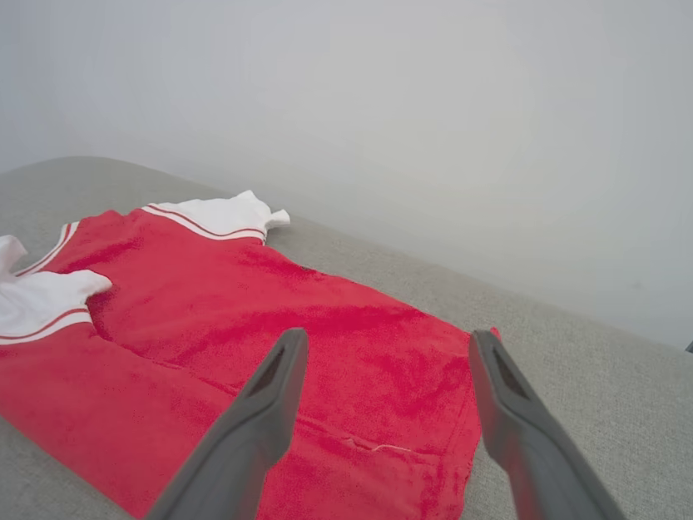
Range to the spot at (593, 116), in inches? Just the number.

18.0

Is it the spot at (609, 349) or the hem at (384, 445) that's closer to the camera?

hem at (384, 445)

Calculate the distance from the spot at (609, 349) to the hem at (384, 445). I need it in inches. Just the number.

9.4

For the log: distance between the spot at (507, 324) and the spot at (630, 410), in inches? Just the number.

4.6

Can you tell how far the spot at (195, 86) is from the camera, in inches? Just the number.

28.0

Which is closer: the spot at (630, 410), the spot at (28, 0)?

spot at (630, 410)

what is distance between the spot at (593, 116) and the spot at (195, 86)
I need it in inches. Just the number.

23.8

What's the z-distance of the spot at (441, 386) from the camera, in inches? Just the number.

11.4

